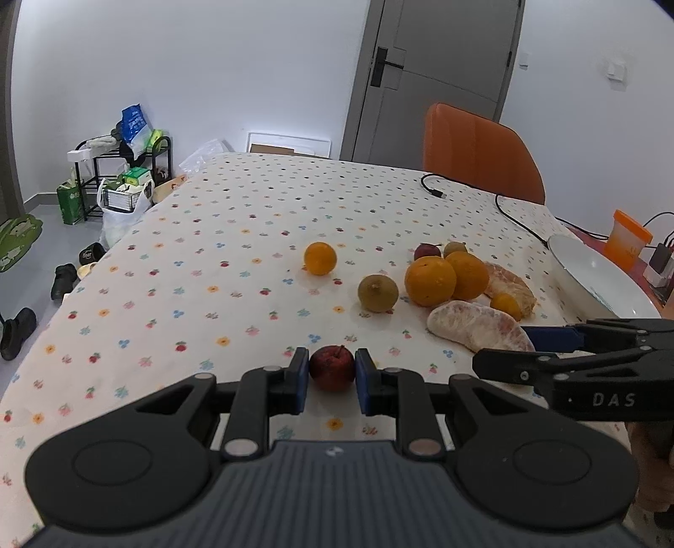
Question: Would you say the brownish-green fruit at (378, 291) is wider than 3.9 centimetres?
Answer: nope

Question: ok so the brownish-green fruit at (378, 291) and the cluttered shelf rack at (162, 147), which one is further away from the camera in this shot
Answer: the cluttered shelf rack

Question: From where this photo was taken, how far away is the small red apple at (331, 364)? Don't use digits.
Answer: fourteen centimetres

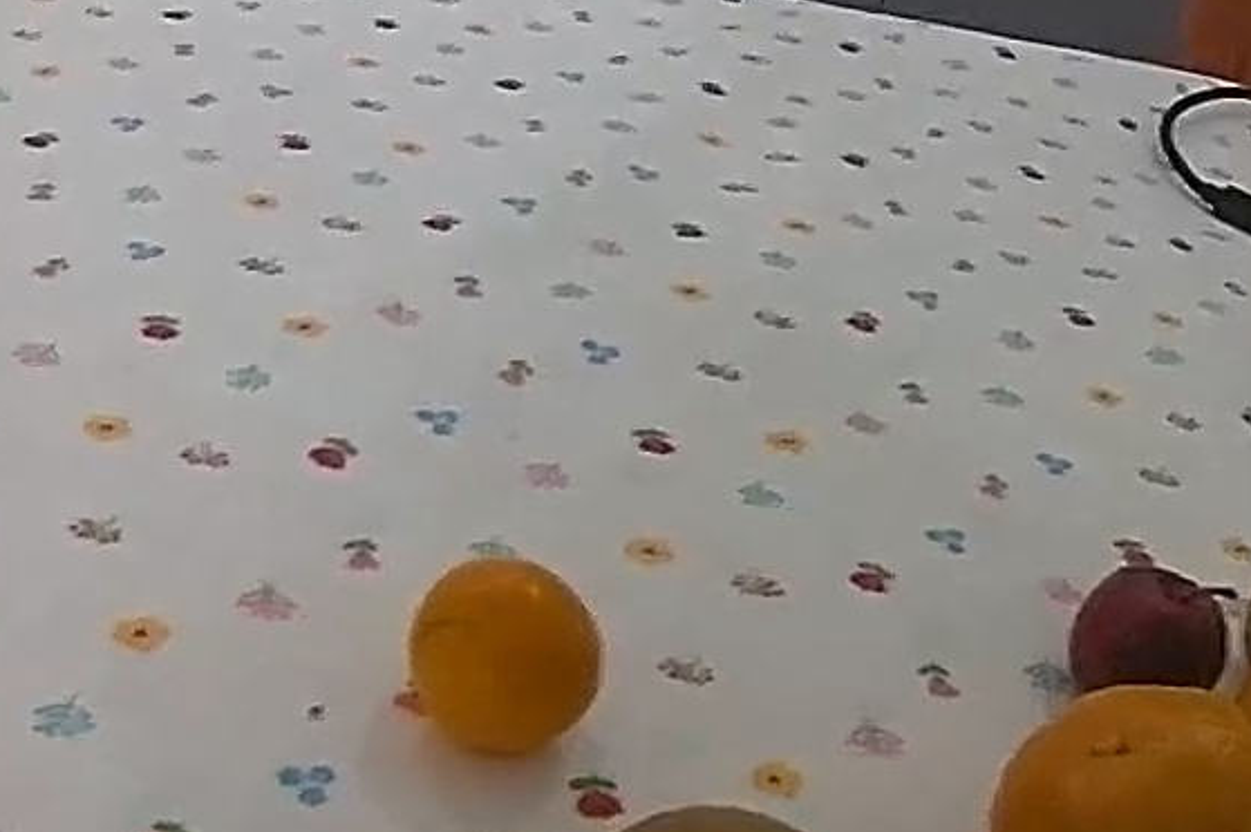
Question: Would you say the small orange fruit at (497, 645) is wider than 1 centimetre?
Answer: yep

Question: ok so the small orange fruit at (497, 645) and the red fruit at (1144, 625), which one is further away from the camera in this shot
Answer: the red fruit

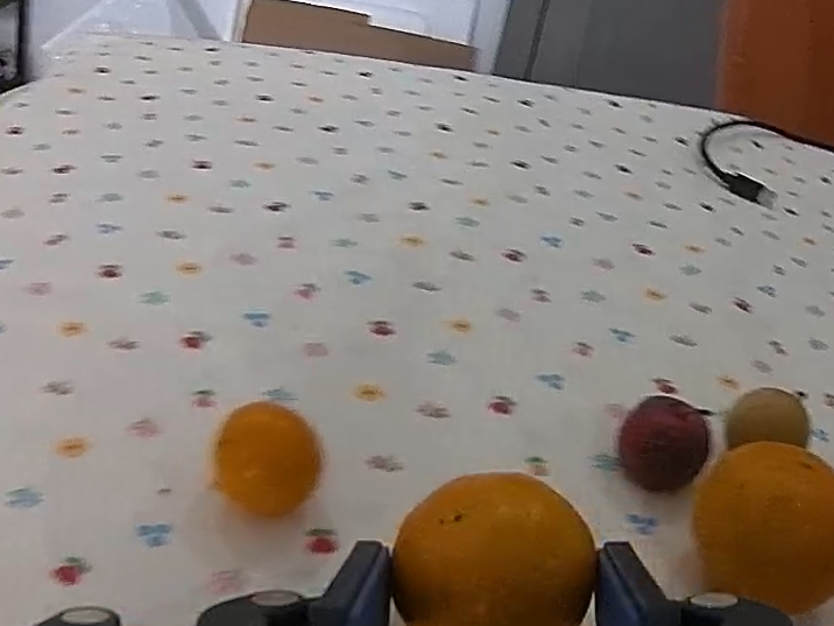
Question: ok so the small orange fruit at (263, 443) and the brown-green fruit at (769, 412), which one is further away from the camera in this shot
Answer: the brown-green fruit

